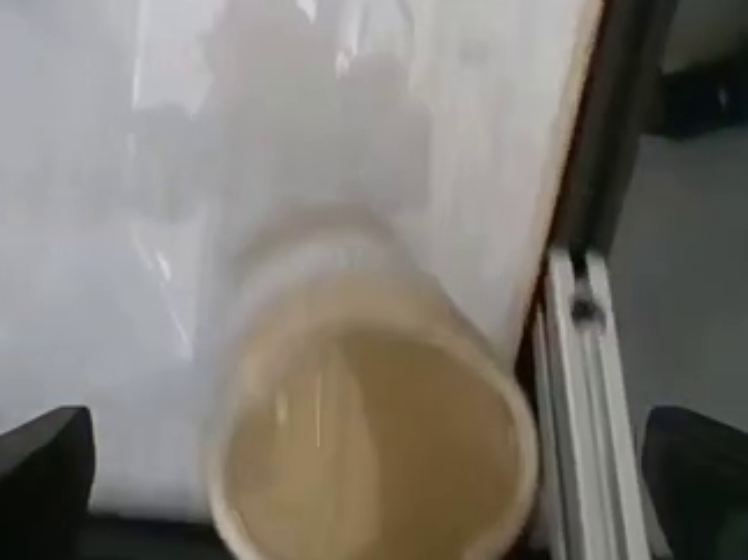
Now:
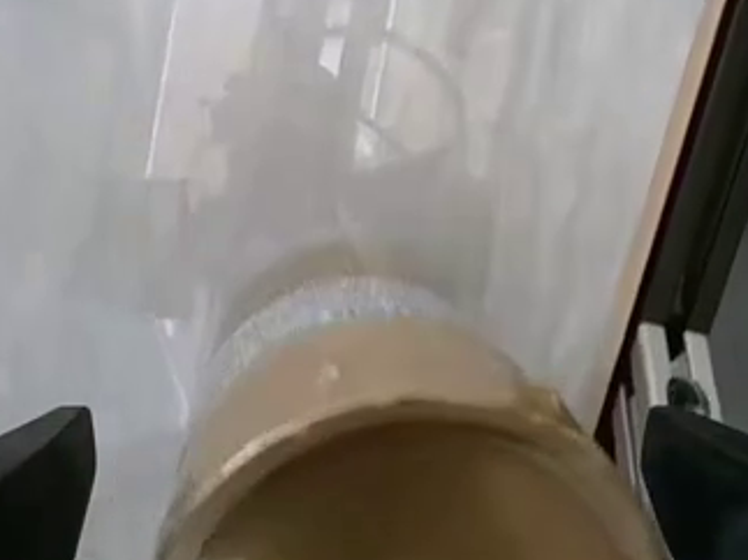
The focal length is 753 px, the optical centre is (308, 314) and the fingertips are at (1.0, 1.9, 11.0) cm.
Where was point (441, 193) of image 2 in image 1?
[392, 118]
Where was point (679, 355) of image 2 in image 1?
[582, 275]
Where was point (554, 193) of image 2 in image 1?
[485, 111]
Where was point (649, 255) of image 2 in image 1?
[562, 177]
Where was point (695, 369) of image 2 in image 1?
[595, 287]
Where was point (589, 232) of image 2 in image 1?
[513, 152]
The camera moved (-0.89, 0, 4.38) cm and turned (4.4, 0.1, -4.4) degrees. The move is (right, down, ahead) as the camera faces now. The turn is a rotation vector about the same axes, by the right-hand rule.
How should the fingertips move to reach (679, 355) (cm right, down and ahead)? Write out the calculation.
Same point in image 1: (582, 275)
Lens distortion: small
Corrected for the turn = (582, 275) rotated by (-4.4, -0.1, 4.4) degrees = (580, 354)
Disparity in x = 580 − 679 = -99 px
Pixels from centre = 580 − 308 = 272 px
Depth = (focal length × move right − pixels from centre × move ahead) / disparity = (753 × (-0.89) − 272 × 4.38) / (-99) = (-670.17 − 1191.36) / (-99) = -1861.53 / (-99) = 18.8 cm
Right of the camera = (x − centre x) × depth / focal length = (679 − 308) × 18.8 / 753 = 9.3 cm
Down from the camera = (y − centre y) × depth / focal length = (355 − 314) × 18.8 / 753 = 1.0 cm
From the fingertips = (right, down, depth) − fingertips = (9.3, 1.0, 18.8) − (1.0, 1.9, 11.0) = (8.3, -0.9, 7.8) cm
Between the fingers? no
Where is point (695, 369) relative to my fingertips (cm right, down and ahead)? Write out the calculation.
Same point in image 1: (595, 287)
Lens distortion: small
Corrected for the turn = (595, 287) rotated by (-4.4, -0.1, 4.4) degrees = (593, 367)
Disparity in x = 593 − 695 = -102 px
Pixels from centre = 593 − 308 = 285 px
Depth = (focal length × move right − pixels from centre × move ahead) / disparity = (753 × (-0.89) − 285 × 4.38) / (-102) = (-670.17 − 1248.3) / (-102) = -1918.47 / (-102) = 18.8 cm
Right of the camera = (x − centre x) × depth / focal length = (695 − 308) × 18.8 / 753 = 9.7 cm
Down from the camera = (y − centre y) × depth / focal length = (369 − 314) × 18.8 / 753 = 1.4 cm
From the fingertips = (right, down, depth) − fingertips = (9.7, 1.4, 18.8) − (1.0, 1.9, 11.0) = (8.7, -0.5, 7.8) cm
Between the fingers? no
